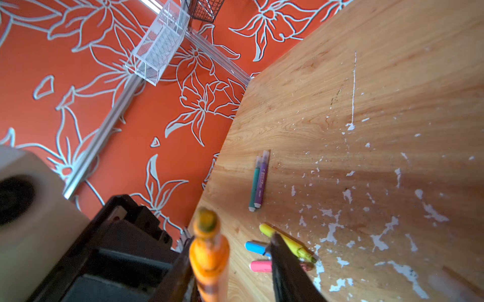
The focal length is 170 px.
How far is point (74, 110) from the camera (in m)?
0.58
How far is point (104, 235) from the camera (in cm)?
11.2
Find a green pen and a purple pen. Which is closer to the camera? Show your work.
Green pen: at (259, 158), depth ≈ 45.0 cm
Purple pen: at (263, 176), depth ≈ 39.9 cm
Depths: 39.9 < 45.0
Closer: purple pen
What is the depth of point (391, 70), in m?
0.26
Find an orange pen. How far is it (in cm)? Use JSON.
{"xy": [209, 249], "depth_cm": 5.8}
